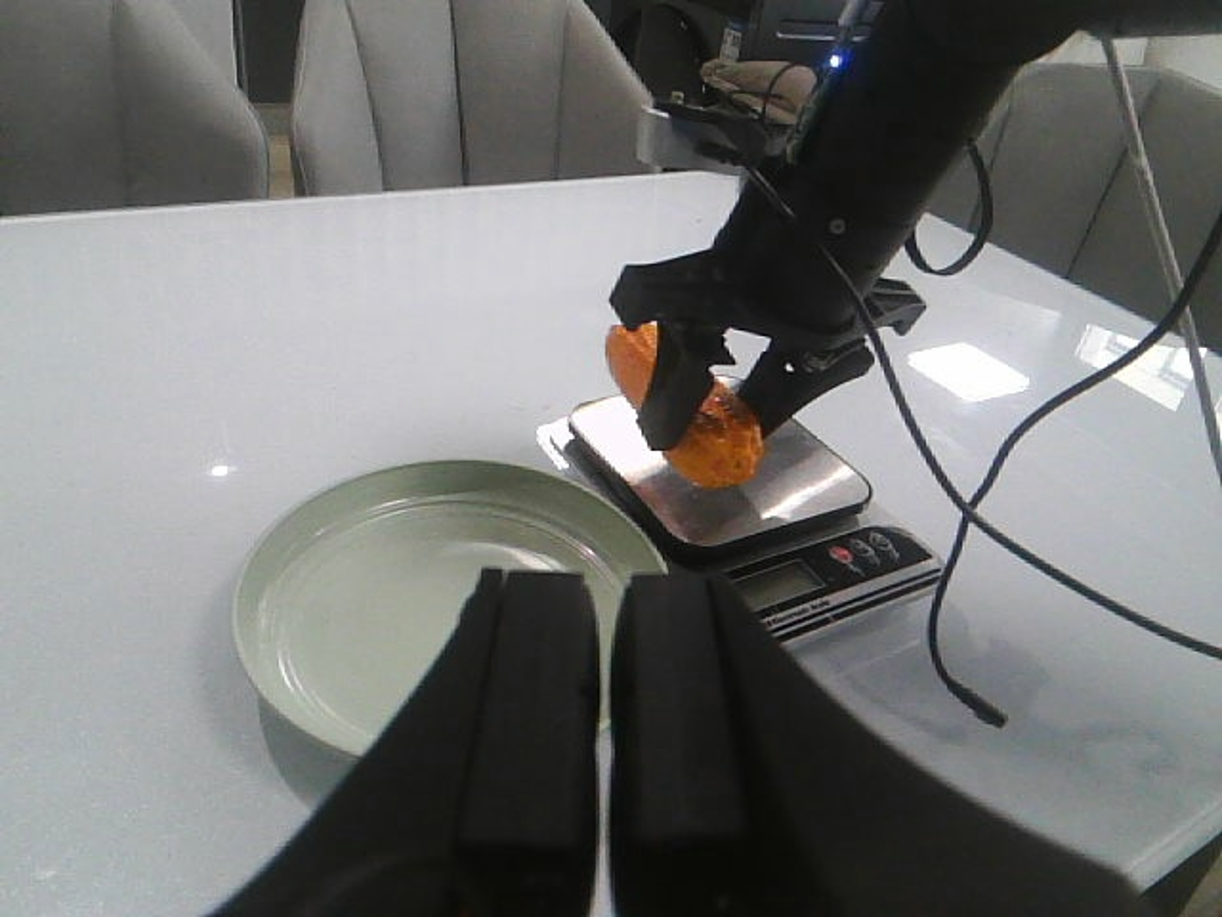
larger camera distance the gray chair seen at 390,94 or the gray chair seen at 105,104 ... gray chair seen at 390,94
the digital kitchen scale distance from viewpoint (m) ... 0.497
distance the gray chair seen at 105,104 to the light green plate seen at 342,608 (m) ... 0.794
